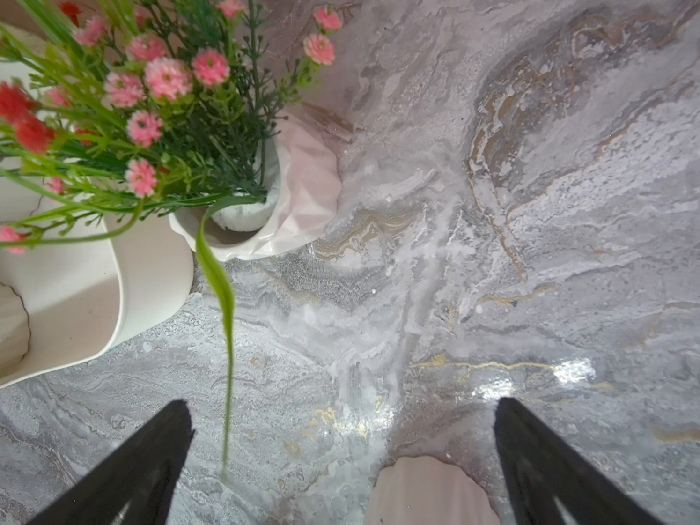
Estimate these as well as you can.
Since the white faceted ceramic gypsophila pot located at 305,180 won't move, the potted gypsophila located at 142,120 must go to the right in the image to meet it.
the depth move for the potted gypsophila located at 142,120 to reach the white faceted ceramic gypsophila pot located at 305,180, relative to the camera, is farther
